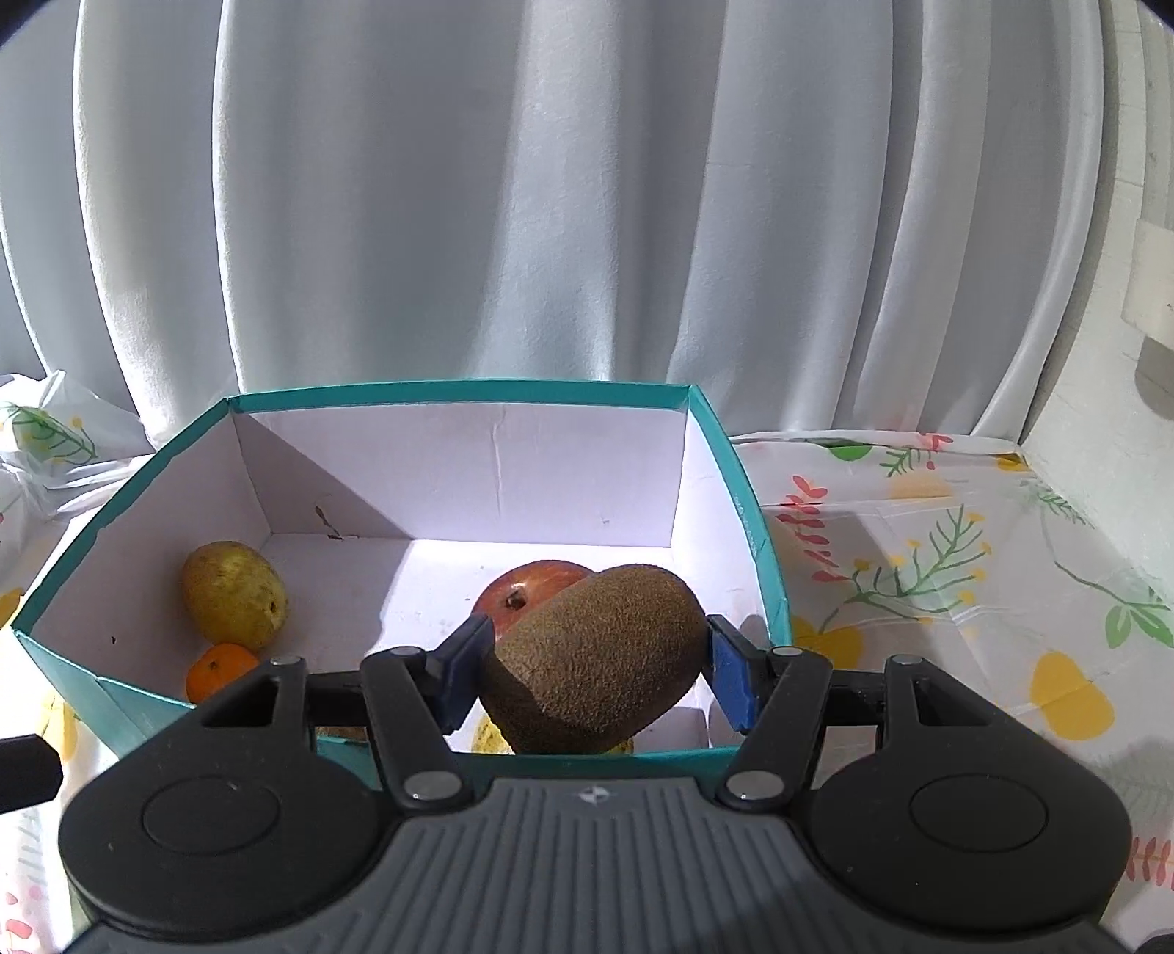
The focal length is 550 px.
Q: Width across the brown kiwi, please. Answer in meters. Tell me briefly.
A: Approximately 0.037 meters.
Q: What's farther from the viewpoint: the brown kiwi or the yellow-brown pear? Tell me briefly.
A: The yellow-brown pear is the more distant one.
Q: Tell me how far into the scene the red apple sits, measured from the camera. Answer in meters. Tell me briefly.
A: 0.232 meters, roughly.
